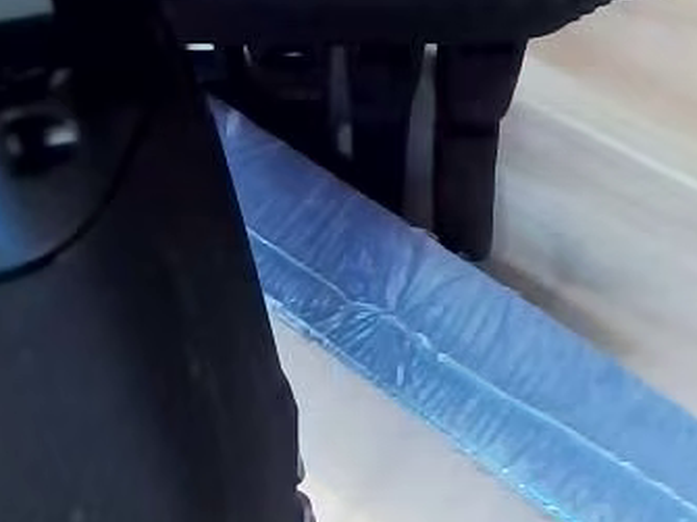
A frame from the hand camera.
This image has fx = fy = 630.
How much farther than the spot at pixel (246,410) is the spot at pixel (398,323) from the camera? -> In this image, the spot at pixel (398,323) is behind the spot at pixel (246,410) by roughly 0.041 m.
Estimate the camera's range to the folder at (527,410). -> In camera coordinates, the folder at (527,410) has a depth of 0.107 m.
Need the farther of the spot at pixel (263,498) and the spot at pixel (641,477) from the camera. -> Of the spot at pixel (263,498) and the spot at pixel (641,477), the one with the larger depth is the spot at pixel (641,477).
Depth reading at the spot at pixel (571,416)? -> The picture puts the spot at pixel (571,416) at a depth of 0.108 m.
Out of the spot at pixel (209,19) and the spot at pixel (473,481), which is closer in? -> Between the spot at pixel (209,19) and the spot at pixel (473,481), the one closer to the camera is the spot at pixel (209,19).
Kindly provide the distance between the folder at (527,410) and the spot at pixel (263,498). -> The distance of the folder at (527,410) from the spot at pixel (263,498) is about 0.054 m.
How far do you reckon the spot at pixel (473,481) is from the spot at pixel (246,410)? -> The actual distance between the spot at pixel (473,481) and the spot at pixel (246,410) is close to 0.058 m.
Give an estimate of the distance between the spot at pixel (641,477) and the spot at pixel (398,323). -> The spot at pixel (641,477) and the spot at pixel (398,323) are 0.045 m apart.
